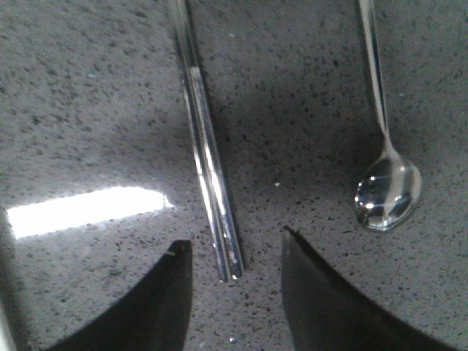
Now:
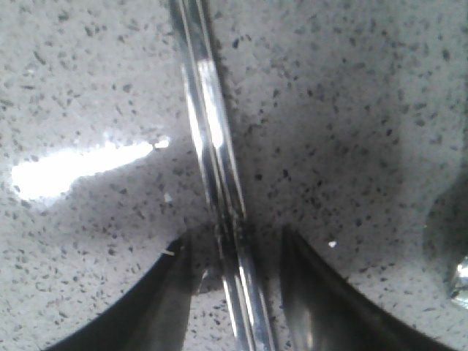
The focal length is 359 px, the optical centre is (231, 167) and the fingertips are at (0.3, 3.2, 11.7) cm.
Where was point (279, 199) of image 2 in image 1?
[241, 154]
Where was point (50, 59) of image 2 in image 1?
[103, 68]
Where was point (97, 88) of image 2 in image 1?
[129, 85]
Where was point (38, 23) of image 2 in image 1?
[97, 48]
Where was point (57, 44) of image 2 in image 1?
[107, 59]
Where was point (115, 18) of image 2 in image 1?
[142, 45]
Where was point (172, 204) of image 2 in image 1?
[172, 158]
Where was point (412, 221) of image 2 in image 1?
[328, 167]
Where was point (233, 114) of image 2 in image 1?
[211, 100]
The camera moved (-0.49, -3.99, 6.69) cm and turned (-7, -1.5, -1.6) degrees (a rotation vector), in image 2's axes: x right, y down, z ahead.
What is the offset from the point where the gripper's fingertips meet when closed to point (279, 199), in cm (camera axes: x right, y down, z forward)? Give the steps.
Same point in image 1: (241, 154)
Lens distortion: small
Without the rotation = (241, 154) rotated by (7, 1.5, 1.6) degrees = (252, 110)
Parallax in y = 110 - 199 = -89 px
Pixels from centre = 110 - 167 = -57 px
Depth = (focal length * move down - pixels from centre * move ahead) / parallax = (359 * (-3.99) - (-57) * 6.69) / (-89) = (-1432.41 - (-381.33)) / (-89) = -1051.08 / (-89) = 11.8 cm
Right of the camera = (x - centre x) * depth / focal length = (279 - 231) * 11.8 / 359 = 1.6 cm
Down from the camera = (y - centre y) * depth / focal length = (199 - 167) * 11.8 / 359 = 1.1 cm
From the fingertips = (right, down, depth) - fingertips = (1.6, 1.1, 11.8) - (0.3, 3.2, 11.7) = (1.3, -2.1, 0.1) cm
Is that point where the fingertips would close? no
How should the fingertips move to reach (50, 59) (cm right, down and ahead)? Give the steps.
Same point in image 1: (103, 68)
Lens distortion: small
Without the rotation = (103, 68) rotated by (7, 1.5, 1.6) degrees = (112, 16)
Parallax in x = 112 - 50 = 62 px
Pixels from centre = 112 - 231 = -119 px
Depth = (focal length * move right - pixels from centre * move ahead) / parallax = (359 * (-0.49) - (-119) * 6.69) / 62 = (-175.91 - (-796.11)) / 62 = 620.2 / 62 = 10.0 cm
Right of the camera = (x - centre x) * depth / focal length = (50 - 231) * 10.0 / 359 = -5.0 cm
Down from the camera = (y - centre y) * depth / focal length = (59 - 167) * 10.0 / 359 = -3.0 cm
From the fingertips = (right, down, depth) - fingertips = (-5.0, -3.0, 10.0) - (0.3, 3.2, 11.7) = (-5.3, -6.2, -1.7) cm
Is that point where the fingertips would close? no
